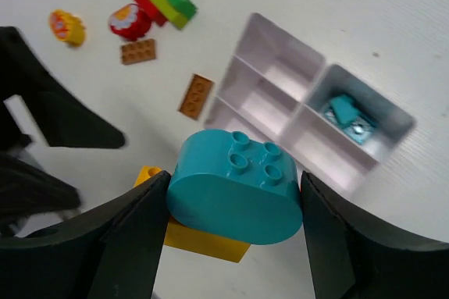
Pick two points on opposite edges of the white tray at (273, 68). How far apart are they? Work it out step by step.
Real size: about 19.2 cm
Opposite edges: (228, 68), (377, 164)
Apparent size = sqrt((377 - 228)^2 + (164 - 68)^2) = 177 px
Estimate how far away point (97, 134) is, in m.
0.254
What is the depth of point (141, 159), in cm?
50.1
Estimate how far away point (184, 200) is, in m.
0.132
